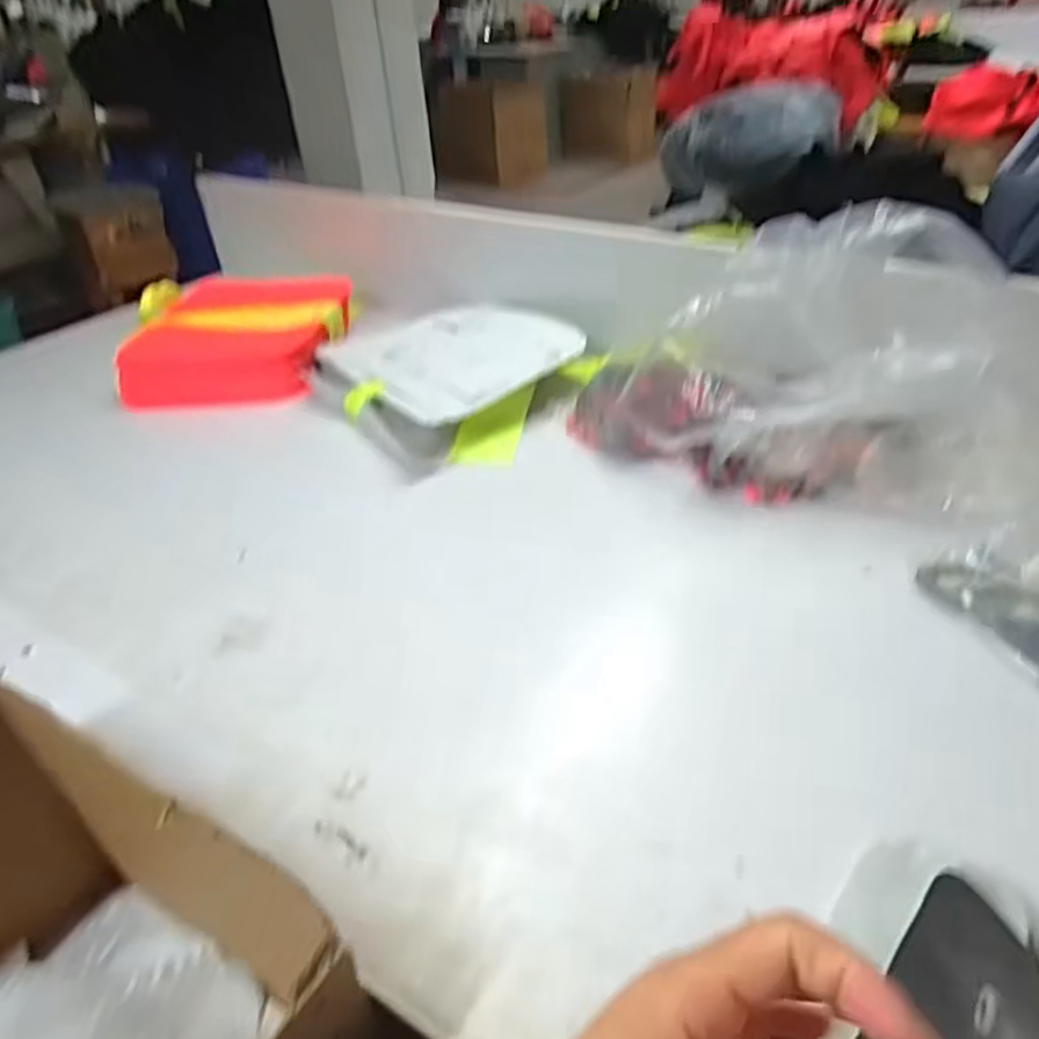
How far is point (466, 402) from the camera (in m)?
1.091
